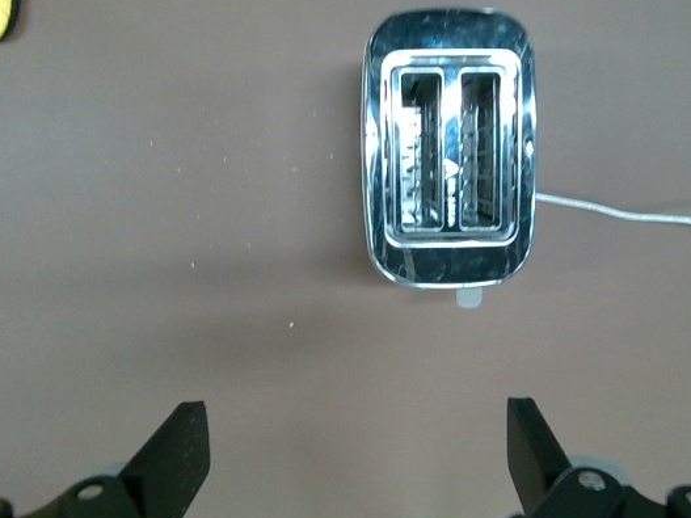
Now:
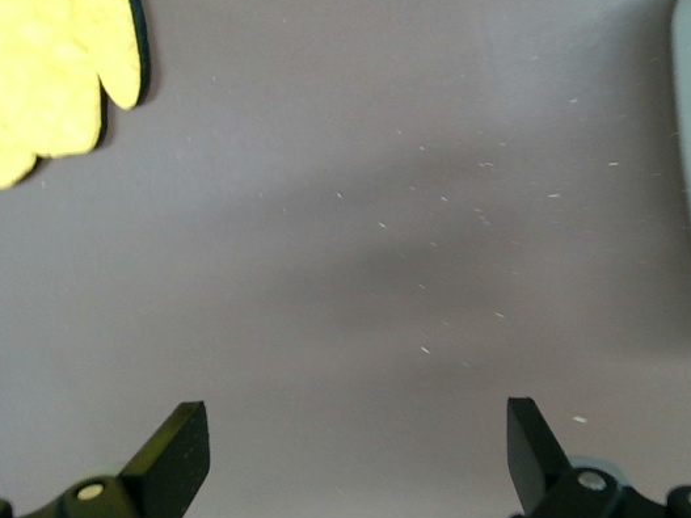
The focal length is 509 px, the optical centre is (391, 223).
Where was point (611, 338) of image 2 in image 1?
[316, 268]
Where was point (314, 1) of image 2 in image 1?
[161, 10]
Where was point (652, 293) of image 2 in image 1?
[343, 240]
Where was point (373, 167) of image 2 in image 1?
[179, 128]
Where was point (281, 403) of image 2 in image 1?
[66, 298]
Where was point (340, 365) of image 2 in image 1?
[124, 270]
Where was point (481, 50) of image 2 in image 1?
[264, 70]
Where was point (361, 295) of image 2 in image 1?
[152, 218]
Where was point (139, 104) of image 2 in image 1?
[0, 41]
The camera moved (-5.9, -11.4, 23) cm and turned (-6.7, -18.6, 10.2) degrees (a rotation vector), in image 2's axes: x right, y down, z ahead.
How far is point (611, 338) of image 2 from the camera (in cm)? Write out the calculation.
Same point in image 1: (316, 268)
Lens distortion: small
Without the rotation = (316, 268) rotated by (6.7, 18.6, -10.2) degrees = (486, 206)
Shift in y = 206 − 338 = -132 px
Pixels from centre = 206 − 223 = -17 px
Depth = (focal length × move down − pixels from centre × move ahead) ÷ shift = (509 × (-11.4) − (-17) × 23) ÷ (-132) = (-5802.6 − (-391)) ÷ (-132) = -5411.6 ÷ (-132) = 41.0 cm
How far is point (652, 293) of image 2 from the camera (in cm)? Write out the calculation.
Same point in image 1: (343, 240)
Lens distortion: small
Without the rotation = (343, 240) rotated by (6.7, 18.6, -10.2) degrees = (508, 173)
Shift in x = 508 − 652 = -144 px
Pixels from centre = 508 − 391 = 117 px
Depth = (focal length × move right − pixels from centre × move ahead) ÷ shift = (509 × (-5.9) − 117 × 23) ÷ (-144) = (-3003.1 − 2691) ÷ (-144) = -5694.1 ÷ (-144) = 39.5 cm
